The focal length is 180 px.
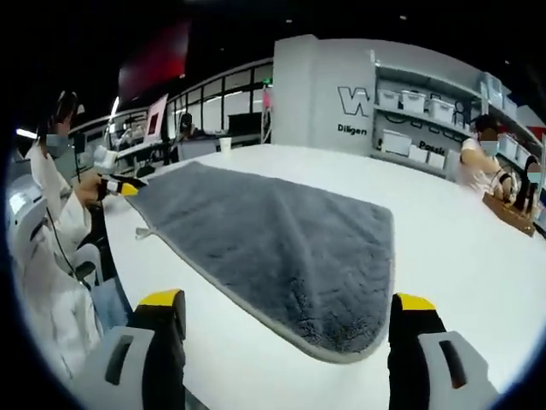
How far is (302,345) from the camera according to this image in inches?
4.65

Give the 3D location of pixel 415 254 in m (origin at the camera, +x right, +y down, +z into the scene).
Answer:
(0.201, 0.064, 0.214)

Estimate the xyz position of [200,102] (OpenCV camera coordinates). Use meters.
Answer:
(-2.580, -3.516, 4.537)

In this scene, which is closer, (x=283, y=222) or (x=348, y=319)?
(x=348, y=319)

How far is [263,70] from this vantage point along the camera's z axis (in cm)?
322.3

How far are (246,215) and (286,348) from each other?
0.228m

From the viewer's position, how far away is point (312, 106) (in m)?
2.526

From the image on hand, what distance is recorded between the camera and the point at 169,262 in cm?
20.0

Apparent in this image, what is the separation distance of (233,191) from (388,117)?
8.806 feet

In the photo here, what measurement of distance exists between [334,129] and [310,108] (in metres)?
0.514

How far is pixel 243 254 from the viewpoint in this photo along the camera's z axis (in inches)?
8.69

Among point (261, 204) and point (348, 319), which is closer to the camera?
point (348, 319)

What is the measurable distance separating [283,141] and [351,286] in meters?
3.051

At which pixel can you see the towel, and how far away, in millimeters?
(273, 248), 232 millimeters

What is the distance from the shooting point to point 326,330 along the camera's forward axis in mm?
128

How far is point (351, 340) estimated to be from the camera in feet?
0.387

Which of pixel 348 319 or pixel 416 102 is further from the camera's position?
pixel 416 102

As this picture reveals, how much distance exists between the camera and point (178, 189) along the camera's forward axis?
1.401 ft
